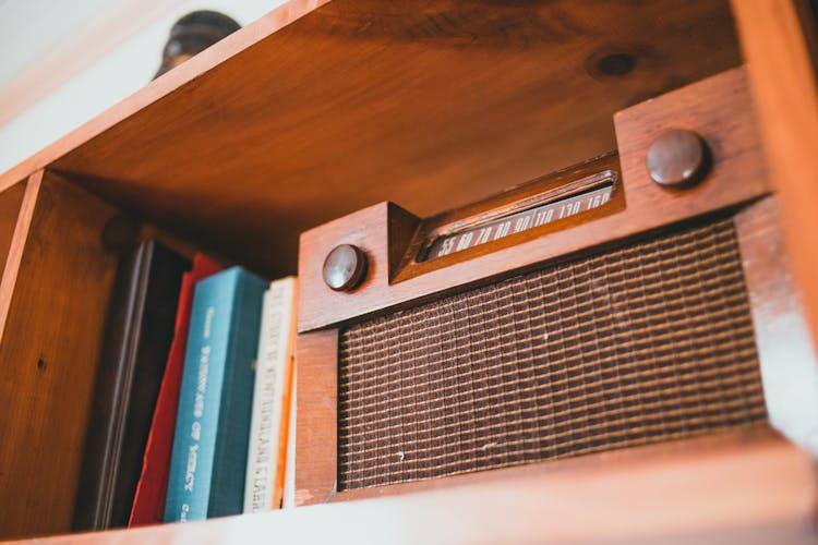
Could you work out the distance between the book seen at (127, 382) and the blue book seen at (215, 398)?
(a) 78 mm
(b) 161 mm
(a) 78 mm
How far is the mesh fabric speaker cover seen at (554, 364) away from the red book seen at (167, 409)?
(a) 749 mm
(b) 183 mm
(c) 90 mm
(d) 370 mm
(d) 370 mm
Ignoring perspective, which is bigger, the mesh fabric speaker cover or the red book seen at (167, 409)?
(a) the red book
(b) the mesh fabric speaker cover
(b) the mesh fabric speaker cover
If you measured the book seen at (127, 382) with a tape, what would you get along its longest side?
(a) 237 mm
(b) 134 mm
(a) 237 mm
The white book seen at (271, 399) length?
(a) 120 mm
(b) 183 mm
(b) 183 mm
From end to end, how long is the blue book seen at (215, 398)?
(a) 288 mm
(b) 589 mm
(c) 201 mm
(d) 411 mm
(c) 201 mm
Which is the more faraway one, the mesh fabric speaker cover or the white book seen at (271, 399)?
(a) the white book
(b) the mesh fabric speaker cover
(a) the white book
